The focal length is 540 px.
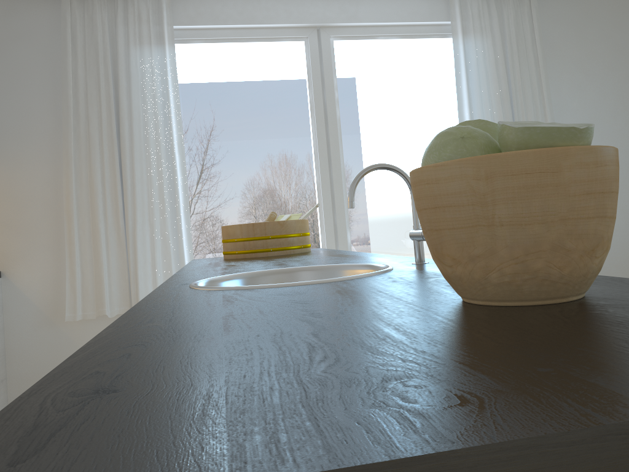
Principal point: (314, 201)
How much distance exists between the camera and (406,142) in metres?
3.93

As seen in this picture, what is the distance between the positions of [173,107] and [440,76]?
6.33ft

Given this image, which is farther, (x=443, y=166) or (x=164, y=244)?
(x=164, y=244)

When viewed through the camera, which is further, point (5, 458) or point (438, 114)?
point (438, 114)

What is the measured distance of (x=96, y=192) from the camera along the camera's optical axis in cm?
336

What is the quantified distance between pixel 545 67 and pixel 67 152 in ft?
11.0

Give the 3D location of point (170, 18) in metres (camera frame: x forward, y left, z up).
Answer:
(3.59, 0.95, 1.21)

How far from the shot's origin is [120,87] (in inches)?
135

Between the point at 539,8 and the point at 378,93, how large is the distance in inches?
55.4

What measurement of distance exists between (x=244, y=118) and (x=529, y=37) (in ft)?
7.11

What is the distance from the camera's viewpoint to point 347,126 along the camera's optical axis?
12.7 feet

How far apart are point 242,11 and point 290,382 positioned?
145 inches

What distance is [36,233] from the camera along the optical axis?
11.1 feet

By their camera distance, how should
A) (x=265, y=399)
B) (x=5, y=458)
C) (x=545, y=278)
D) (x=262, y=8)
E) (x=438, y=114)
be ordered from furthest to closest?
(x=438, y=114)
(x=262, y=8)
(x=545, y=278)
(x=265, y=399)
(x=5, y=458)

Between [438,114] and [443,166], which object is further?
[438,114]

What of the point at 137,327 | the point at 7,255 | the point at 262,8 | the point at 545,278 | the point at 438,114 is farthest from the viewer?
the point at 438,114

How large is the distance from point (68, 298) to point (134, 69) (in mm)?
1485

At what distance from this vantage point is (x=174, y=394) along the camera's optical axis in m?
0.31

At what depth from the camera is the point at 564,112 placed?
4.06 meters

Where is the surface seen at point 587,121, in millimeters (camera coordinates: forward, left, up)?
(4087, -2053, 599)

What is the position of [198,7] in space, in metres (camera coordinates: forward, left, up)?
(3.64, 0.78, 1.30)

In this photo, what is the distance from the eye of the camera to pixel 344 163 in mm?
3840

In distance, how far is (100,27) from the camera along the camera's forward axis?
3463 millimetres
